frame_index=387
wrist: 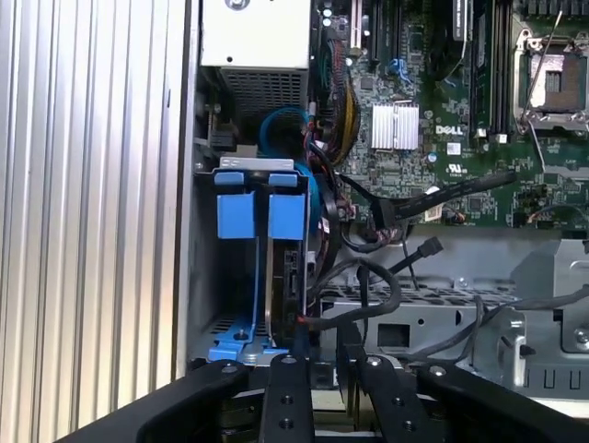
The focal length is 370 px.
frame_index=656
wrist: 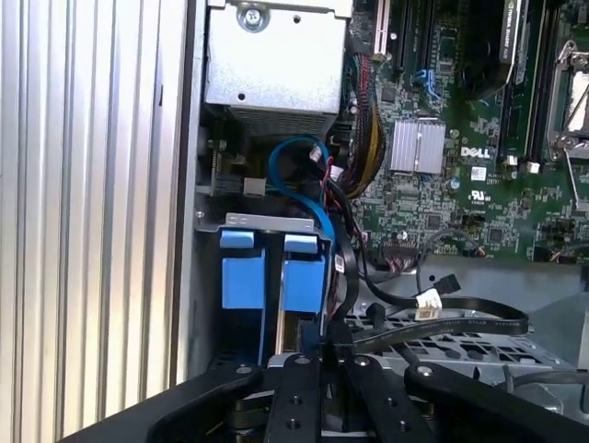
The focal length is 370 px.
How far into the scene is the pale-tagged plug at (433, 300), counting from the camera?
Approximately 29.9 cm

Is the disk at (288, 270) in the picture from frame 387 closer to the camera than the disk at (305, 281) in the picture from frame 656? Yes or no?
No

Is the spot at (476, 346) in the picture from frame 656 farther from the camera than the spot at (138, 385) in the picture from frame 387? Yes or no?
No

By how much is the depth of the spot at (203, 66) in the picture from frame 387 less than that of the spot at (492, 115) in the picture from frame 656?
10.4 cm

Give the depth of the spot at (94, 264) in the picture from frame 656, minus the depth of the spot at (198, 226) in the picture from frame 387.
9.9 cm

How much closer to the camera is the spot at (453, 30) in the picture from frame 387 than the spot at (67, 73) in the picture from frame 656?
4.3 cm

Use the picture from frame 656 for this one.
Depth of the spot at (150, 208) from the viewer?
Approximately 33.4 cm

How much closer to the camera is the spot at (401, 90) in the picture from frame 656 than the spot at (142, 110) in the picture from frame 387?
6.7 cm

